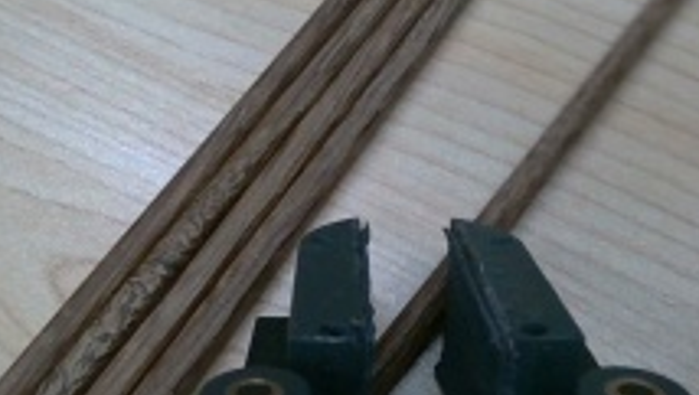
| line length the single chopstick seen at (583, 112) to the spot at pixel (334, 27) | 0.048 m |
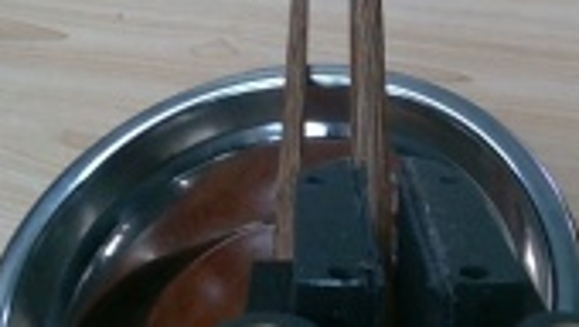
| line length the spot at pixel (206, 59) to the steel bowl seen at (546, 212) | 0.173 m |
